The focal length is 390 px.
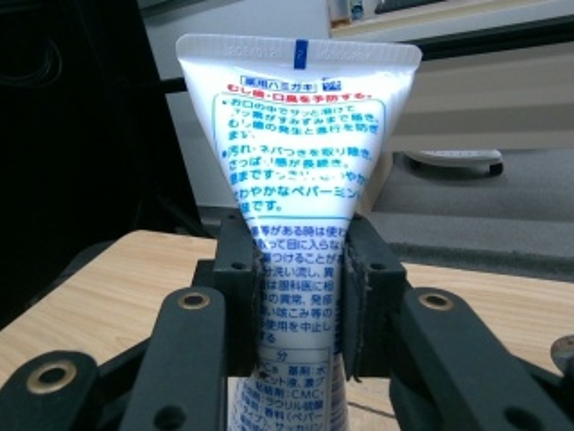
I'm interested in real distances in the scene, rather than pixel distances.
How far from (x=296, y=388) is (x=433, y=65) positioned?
124.9 centimetres

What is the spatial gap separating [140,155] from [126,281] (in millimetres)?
1032

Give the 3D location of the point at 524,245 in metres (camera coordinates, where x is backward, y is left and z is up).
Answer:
(-1.314, -0.764, -0.096)

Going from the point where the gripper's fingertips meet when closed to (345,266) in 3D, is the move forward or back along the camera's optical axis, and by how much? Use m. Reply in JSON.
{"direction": "back", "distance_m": 0.024}

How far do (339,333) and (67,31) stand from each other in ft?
4.830

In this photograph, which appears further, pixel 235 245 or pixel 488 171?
pixel 488 171

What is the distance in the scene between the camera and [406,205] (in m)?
1.655

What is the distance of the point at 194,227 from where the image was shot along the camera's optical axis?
1504 millimetres

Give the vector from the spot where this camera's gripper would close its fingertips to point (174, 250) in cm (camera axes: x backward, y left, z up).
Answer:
(-40.6, 15.3, -4.1)

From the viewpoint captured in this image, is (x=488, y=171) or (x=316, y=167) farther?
(x=488, y=171)

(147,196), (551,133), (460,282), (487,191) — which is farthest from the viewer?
(487,191)

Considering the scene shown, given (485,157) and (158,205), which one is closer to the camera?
(158,205)

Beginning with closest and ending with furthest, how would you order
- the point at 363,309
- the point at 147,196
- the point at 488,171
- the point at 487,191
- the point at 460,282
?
the point at 363,309, the point at 460,282, the point at 147,196, the point at 487,191, the point at 488,171

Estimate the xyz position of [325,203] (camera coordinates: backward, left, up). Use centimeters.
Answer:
(-9.0, -0.9, 0.3)

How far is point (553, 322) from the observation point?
32.1 cm

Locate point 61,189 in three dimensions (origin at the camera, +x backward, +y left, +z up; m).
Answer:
(-1.243, 0.751, 0.087)

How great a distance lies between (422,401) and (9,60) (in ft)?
4.508

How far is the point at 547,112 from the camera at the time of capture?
1130 millimetres

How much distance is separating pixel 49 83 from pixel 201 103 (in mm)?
1357

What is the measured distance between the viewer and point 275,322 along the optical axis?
8.7 centimetres

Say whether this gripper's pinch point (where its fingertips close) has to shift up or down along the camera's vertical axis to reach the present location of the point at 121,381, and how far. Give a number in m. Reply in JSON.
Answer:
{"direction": "down", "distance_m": 0.022}

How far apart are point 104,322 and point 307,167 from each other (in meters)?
0.400

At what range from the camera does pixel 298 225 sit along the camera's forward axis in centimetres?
8.9

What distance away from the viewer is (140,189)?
1.453 meters

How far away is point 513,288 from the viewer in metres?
0.359

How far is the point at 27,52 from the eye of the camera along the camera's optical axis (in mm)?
1100

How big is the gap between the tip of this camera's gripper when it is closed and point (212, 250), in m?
0.402
